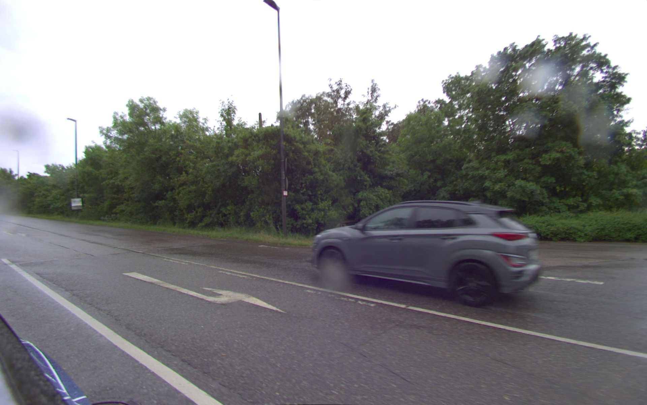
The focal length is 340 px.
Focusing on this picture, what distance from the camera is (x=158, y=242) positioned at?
42.7 ft

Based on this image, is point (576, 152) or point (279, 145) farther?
point (576, 152)

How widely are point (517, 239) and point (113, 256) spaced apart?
999 centimetres

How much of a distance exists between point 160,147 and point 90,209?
14719 mm

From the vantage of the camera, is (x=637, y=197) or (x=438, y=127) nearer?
(x=637, y=197)

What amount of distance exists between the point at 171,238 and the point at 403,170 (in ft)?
43.1

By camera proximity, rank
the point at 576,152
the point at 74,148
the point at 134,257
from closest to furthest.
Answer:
the point at 134,257 < the point at 576,152 < the point at 74,148

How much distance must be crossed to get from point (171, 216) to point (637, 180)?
27.8 metres

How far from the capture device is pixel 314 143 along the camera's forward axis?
14487mm

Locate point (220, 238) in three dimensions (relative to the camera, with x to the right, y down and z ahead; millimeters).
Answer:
(-4470, 1636, 15329)

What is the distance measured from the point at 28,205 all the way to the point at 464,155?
60.1 meters

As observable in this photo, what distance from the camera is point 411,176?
80.1 ft

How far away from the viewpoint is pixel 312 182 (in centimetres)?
1565

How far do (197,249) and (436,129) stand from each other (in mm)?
19683

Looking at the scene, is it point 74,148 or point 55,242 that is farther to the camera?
point 74,148

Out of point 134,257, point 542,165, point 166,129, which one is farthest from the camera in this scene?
point 166,129

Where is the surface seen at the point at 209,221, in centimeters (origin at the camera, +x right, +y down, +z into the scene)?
(-621, 112, 1915)

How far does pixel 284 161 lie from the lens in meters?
14.5

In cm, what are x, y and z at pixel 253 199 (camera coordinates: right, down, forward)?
(-310, -10, 1599)

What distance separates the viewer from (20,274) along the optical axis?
720 cm

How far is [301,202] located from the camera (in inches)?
583

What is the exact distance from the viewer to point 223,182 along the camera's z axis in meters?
19.1

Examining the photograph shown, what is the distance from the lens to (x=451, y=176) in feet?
79.8
